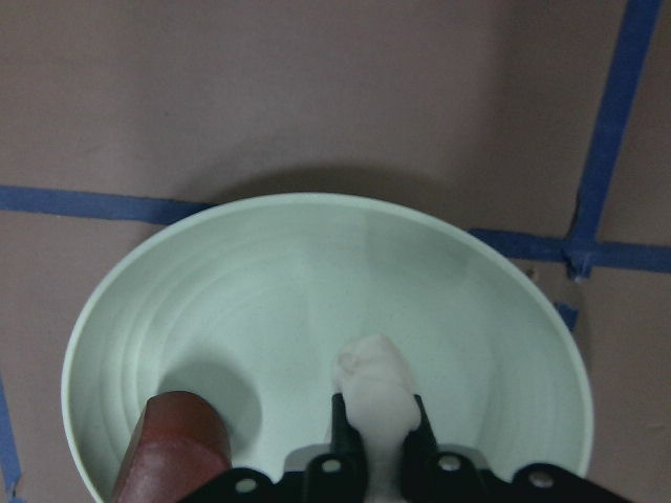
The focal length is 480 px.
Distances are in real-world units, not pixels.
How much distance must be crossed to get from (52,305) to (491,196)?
0.197 meters

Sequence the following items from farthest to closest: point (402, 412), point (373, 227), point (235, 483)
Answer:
1. point (373, 227)
2. point (402, 412)
3. point (235, 483)

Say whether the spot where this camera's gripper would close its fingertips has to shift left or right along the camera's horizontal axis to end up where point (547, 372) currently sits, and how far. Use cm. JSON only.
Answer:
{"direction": "right", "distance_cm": 7.1}

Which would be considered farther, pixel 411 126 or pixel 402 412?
pixel 411 126

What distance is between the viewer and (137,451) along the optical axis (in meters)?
0.195

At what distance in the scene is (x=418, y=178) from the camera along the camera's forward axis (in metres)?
0.199

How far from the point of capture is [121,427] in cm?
21.3

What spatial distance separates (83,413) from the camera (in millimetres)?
200

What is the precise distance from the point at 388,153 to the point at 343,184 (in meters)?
0.022

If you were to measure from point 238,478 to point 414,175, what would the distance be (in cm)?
13.4

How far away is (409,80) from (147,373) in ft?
0.549

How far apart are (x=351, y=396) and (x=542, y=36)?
14.6 cm

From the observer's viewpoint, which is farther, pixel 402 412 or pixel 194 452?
pixel 194 452

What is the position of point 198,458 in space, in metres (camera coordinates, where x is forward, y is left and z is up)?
(0.199, 0.058, -0.086)

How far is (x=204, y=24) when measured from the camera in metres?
0.184

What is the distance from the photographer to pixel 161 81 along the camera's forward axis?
0.624ft

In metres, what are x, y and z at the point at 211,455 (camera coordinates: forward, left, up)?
(0.202, 0.054, -0.085)

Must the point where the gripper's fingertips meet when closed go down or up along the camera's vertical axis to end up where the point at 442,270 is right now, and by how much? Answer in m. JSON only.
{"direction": "up", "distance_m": 0.050}

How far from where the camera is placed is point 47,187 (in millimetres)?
201

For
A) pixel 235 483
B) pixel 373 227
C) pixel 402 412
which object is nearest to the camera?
pixel 235 483

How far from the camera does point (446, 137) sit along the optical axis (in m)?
0.193

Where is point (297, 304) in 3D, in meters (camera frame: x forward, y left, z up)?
(0.210, 0.019, -0.023)

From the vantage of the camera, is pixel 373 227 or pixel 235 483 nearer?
pixel 235 483

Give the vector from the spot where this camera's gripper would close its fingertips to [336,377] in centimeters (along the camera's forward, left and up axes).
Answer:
(0.4, 1.3, 1.5)

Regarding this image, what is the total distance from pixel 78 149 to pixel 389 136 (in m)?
0.127

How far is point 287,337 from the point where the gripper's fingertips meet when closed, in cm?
6.8

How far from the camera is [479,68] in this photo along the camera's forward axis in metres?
0.184
